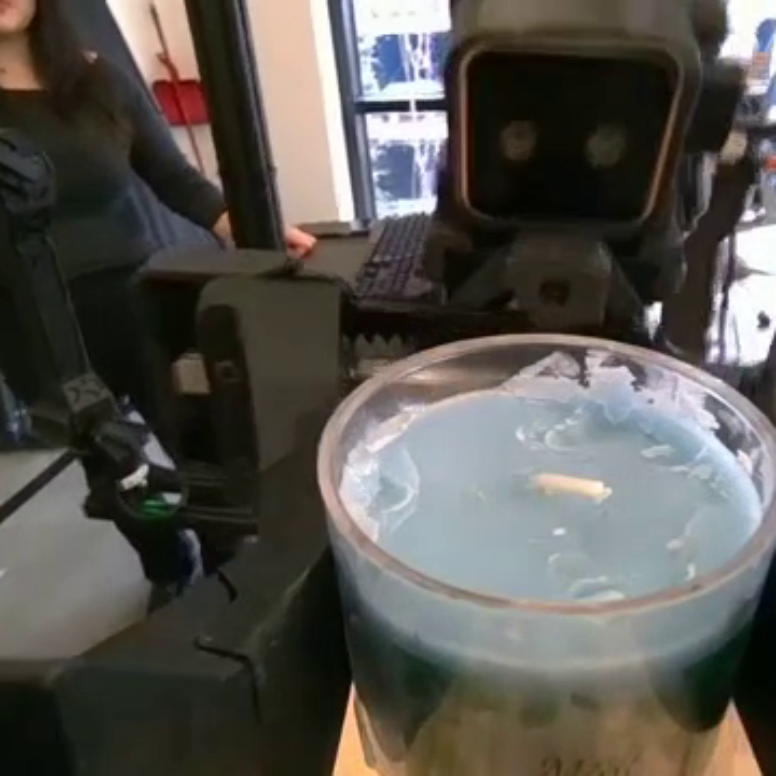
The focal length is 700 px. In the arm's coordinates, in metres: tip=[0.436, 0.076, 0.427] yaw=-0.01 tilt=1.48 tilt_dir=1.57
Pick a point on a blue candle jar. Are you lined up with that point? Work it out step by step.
Blue candle jar: pixel (557, 475)
Going straight down, the gripper lands at: (539, 507)
Gap right in the picture ≈ 0.000 m
Gap up in the picture ≈ -0.021 m, ignoring height (the point only appears above the landing spot because of the viewpoint)
Picture right, in the arm's axes = (cos(yaw), sin(yaw)) = (cos(-0.01), sin(-0.01)) = (1.000, -0.010)
Picture up, in the arm's axes = (-sin(yaw), cos(yaw)) = (0.010, 1.000)
Move = gap right * picture right + gap up * picture up = 0.000 * (1.000, -0.010) + (-0.021) * (0.010, 1.000) = (0.000, -0.021) m
New position = tip + move = (0.436, 0.076) + (0.000, -0.021) = (0.436, 0.055) m
Distance to move = sqrt(0.000^2 + (-0.021)^2) = 0.021 m
Lined up (within 0.02 m)? 0.021 >= 0.02, so no
